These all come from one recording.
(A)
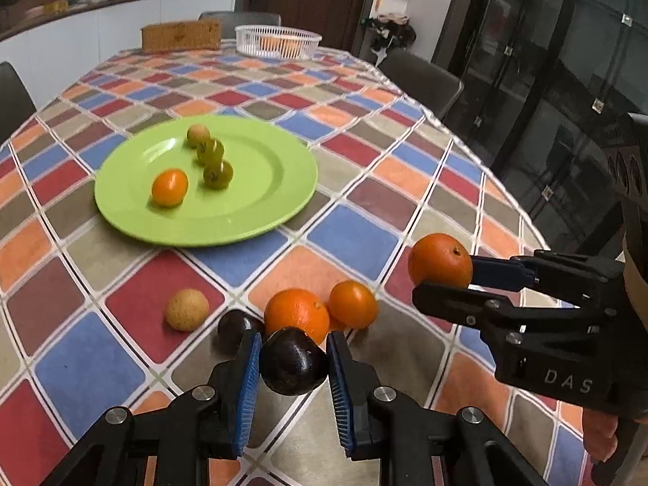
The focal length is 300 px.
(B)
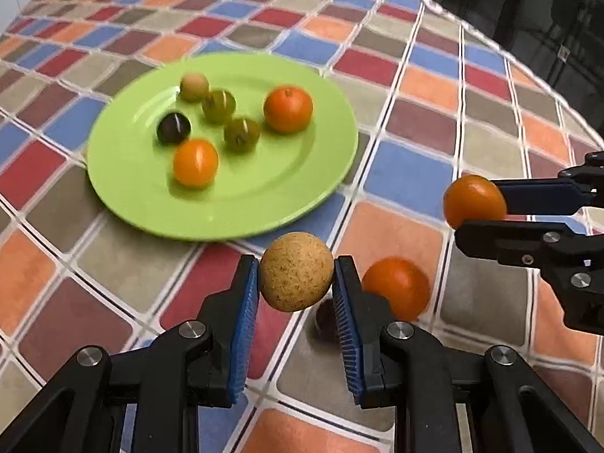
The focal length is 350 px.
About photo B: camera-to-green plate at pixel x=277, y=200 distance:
224 millimetres.
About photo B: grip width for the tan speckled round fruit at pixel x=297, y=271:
25 millimetres.
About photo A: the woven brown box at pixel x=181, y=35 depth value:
638 millimetres.
